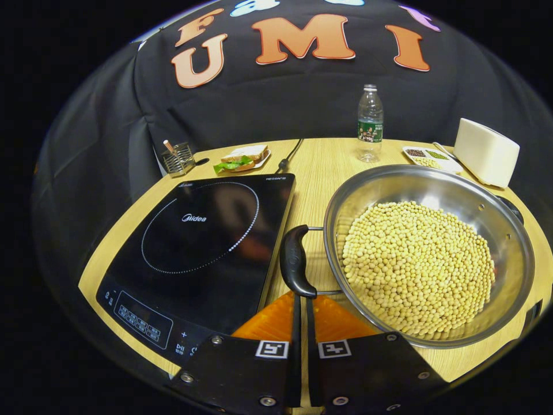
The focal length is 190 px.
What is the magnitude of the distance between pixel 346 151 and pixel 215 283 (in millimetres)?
500

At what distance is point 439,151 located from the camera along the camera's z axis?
381 millimetres

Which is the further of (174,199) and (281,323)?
(174,199)

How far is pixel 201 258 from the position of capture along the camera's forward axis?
0.639 feet

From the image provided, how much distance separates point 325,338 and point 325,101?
74.0 centimetres

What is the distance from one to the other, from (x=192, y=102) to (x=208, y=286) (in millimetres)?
886

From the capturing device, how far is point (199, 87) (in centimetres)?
59.9

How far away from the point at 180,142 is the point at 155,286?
95.5 cm

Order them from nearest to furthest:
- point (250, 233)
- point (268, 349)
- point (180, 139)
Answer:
1. point (268, 349)
2. point (250, 233)
3. point (180, 139)

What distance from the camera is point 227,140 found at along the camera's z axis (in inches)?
31.11

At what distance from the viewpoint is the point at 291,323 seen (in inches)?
3.55

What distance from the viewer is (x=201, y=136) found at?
0.819 m

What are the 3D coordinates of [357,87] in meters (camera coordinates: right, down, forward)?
(0.275, -0.510, 0.492)

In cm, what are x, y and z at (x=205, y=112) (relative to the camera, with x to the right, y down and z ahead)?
(-34.3, -49.3, 69.8)

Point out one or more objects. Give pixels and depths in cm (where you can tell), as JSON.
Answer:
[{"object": "black induction cooktop", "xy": [201, 236], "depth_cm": 22.4}, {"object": "white box-shaped appliance", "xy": [485, 151]}, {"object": "cable", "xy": [285, 161]}, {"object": "water bottle", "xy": [370, 123]}, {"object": "steel pot", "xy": [391, 179], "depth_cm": 23.8}, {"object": "plate", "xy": [262, 162], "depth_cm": 46.8}]

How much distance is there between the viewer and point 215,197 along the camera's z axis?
0.294 meters

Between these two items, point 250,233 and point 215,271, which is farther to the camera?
point 250,233

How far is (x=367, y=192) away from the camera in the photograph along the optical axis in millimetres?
239
